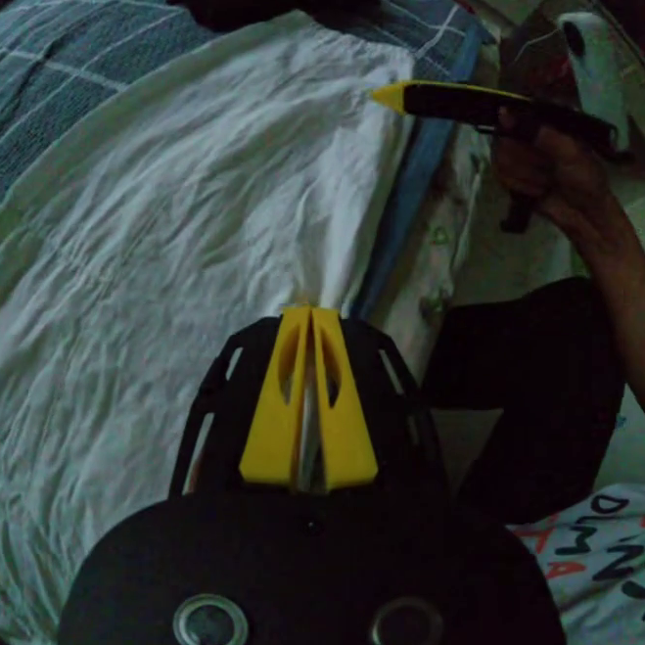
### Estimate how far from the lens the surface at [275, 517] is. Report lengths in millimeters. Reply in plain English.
The estimated depth of the surface at [275, 517] from the camera is 49 millimeters.

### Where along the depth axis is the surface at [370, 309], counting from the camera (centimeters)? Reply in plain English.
In camera coordinates, the surface at [370, 309] has a depth of 24.2 centimeters.

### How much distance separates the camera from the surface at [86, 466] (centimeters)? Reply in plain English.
From where the picture was taken, the surface at [86, 466] is about 13.9 centimeters away.

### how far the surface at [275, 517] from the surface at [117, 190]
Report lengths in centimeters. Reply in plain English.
The distance of the surface at [275, 517] from the surface at [117, 190] is about 26.1 centimeters.

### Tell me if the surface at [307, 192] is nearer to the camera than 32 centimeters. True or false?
true

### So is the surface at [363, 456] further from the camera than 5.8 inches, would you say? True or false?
false

